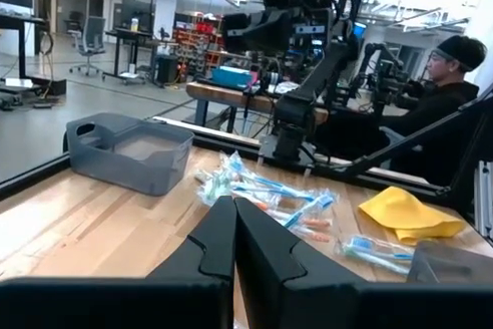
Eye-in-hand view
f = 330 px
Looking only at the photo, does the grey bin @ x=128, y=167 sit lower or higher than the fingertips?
Higher.
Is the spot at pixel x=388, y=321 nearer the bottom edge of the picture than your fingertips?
Yes.
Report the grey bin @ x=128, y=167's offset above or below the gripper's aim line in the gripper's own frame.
13.0 centimetres down.
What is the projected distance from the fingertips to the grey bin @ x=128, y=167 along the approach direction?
38.6 centimetres.
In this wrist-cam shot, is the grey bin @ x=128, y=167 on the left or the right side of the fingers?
Left.
